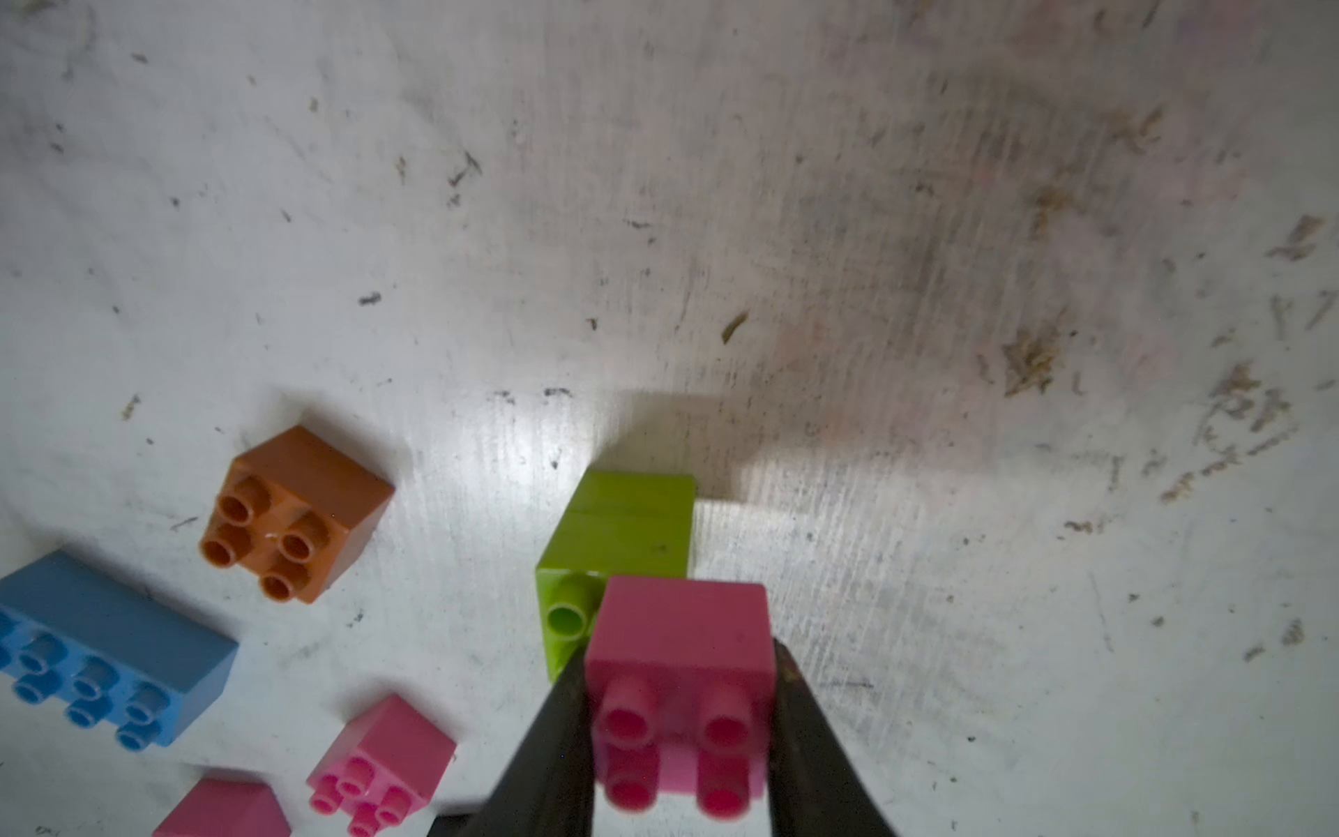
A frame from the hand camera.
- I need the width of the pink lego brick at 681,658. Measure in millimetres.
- 31 millimetres.
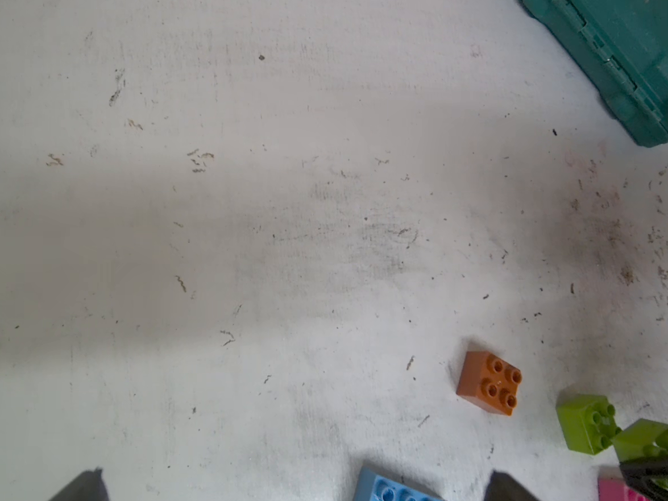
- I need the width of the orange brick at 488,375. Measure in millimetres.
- 38 millimetres.
